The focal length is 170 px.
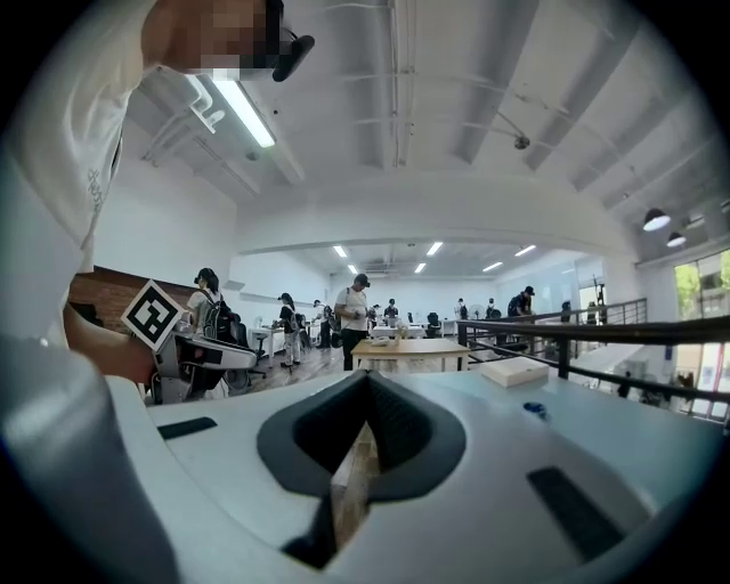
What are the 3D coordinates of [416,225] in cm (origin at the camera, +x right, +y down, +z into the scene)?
(68.6, -85.1, 222.0)

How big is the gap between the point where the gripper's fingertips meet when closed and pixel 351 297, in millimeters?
2313

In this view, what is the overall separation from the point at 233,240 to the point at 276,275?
57.25 inches

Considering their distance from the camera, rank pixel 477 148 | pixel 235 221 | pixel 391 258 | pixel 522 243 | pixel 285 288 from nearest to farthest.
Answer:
1. pixel 477 148
2. pixel 522 243
3. pixel 235 221
4. pixel 285 288
5. pixel 391 258

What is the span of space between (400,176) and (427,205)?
63.8 cm

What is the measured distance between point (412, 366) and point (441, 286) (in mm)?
2937

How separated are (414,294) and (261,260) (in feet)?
13.841

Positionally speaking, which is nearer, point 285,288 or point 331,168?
point 331,168

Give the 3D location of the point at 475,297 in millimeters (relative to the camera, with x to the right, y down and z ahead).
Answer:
(3484, 299, 5005)

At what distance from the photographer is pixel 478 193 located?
2.239 metres

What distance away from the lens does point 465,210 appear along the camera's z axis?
2.215m

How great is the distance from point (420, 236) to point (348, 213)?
3.410 ft

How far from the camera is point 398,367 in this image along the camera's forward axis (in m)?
3.121

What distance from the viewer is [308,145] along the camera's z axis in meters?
1.935

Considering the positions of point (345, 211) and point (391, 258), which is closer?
point (345, 211)

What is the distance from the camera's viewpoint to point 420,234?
2.199 m

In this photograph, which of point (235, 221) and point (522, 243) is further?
point (235, 221)

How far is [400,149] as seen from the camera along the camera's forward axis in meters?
1.973

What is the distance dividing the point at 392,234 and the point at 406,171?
3.705 feet

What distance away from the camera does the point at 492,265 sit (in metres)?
4.846

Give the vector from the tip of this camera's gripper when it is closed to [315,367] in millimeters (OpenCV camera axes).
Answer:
(-986, 1506, 3004)

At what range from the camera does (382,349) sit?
169.0 cm

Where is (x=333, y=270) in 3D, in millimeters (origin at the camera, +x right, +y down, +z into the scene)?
(-1014, -525, 5262)

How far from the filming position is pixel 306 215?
2.371m

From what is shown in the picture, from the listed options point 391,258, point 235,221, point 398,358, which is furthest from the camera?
point 391,258

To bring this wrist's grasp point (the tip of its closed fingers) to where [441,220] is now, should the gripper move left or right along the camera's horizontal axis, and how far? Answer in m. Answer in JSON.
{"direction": "right", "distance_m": 1.062}

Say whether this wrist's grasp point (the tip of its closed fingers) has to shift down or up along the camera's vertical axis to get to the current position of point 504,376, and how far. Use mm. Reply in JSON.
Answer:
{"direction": "down", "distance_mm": 361}
